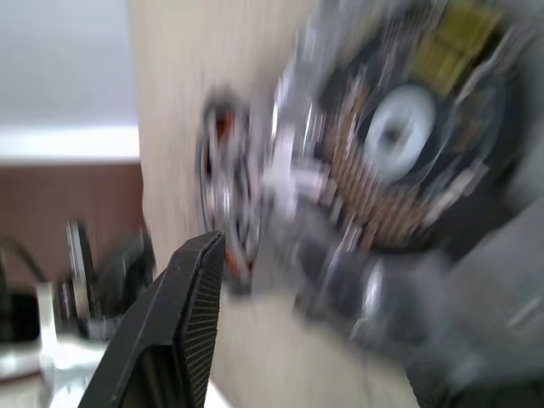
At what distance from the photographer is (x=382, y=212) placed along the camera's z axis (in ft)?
0.340

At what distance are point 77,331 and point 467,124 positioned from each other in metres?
0.247

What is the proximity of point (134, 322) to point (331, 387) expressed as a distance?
10.7 cm

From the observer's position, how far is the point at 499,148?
0.070m

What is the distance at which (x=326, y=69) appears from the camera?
119 millimetres

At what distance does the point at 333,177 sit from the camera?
4.81 inches

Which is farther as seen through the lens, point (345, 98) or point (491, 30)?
point (345, 98)

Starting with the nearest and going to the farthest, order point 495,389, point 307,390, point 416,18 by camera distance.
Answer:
point 495,389 < point 416,18 < point 307,390

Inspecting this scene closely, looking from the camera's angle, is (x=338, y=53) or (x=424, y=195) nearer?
(x=424, y=195)

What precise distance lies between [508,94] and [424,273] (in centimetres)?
4.4

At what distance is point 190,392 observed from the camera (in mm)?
66

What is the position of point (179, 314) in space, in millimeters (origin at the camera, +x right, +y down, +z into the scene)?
(-17, 21, 64)

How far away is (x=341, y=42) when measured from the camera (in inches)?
4.38

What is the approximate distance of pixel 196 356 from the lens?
2.71 inches

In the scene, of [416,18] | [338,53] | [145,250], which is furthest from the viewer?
[145,250]

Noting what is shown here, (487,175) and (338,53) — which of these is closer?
(487,175)

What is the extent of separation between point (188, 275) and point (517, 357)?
66 mm

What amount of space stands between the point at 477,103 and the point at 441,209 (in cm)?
2.6

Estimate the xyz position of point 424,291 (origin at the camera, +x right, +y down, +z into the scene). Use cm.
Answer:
(3.8, 2.1, 8.2)

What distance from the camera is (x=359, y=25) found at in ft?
0.337

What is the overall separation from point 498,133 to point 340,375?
0.107 metres

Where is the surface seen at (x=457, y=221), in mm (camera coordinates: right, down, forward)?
(46, 4, 80)

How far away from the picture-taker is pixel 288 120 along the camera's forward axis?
140 mm
